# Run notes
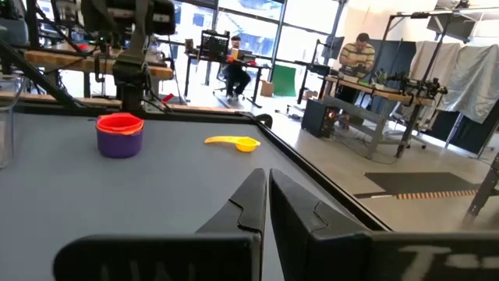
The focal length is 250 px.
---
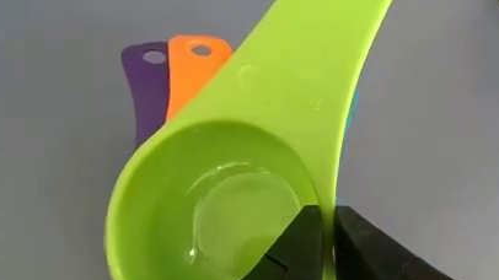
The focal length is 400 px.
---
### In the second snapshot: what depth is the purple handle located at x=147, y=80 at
18 cm.

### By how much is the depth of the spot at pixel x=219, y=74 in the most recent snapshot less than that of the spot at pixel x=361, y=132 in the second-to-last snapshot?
378 cm.

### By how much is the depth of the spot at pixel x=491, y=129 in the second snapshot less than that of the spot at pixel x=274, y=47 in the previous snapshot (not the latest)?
435 cm.

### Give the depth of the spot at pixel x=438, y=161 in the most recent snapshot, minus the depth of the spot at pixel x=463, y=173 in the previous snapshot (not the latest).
-294 cm.

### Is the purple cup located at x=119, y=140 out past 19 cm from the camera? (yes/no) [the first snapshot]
Yes.

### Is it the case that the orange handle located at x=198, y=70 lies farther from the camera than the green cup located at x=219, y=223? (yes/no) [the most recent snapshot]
Yes.

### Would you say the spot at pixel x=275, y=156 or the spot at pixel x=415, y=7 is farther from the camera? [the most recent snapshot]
The spot at pixel x=415, y=7.

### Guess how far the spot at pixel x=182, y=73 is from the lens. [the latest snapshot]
17 cm.

